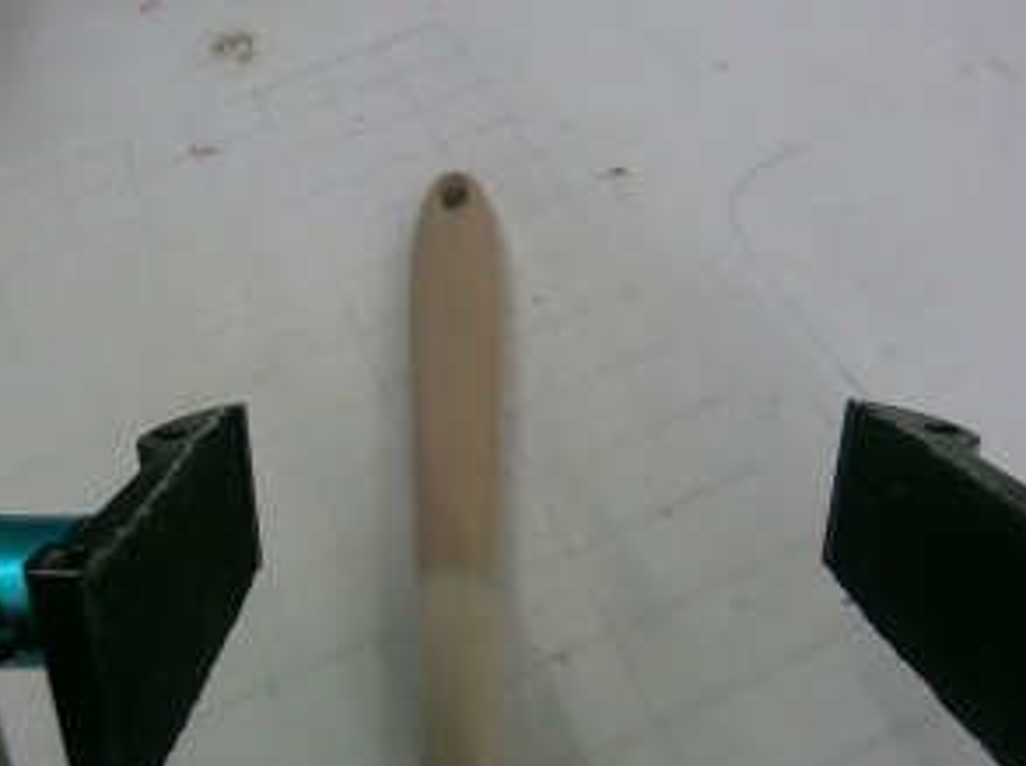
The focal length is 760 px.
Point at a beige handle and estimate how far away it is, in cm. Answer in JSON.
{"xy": [460, 253], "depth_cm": 20.6}
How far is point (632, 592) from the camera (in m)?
0.16
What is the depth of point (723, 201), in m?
0.21
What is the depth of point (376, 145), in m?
0.24
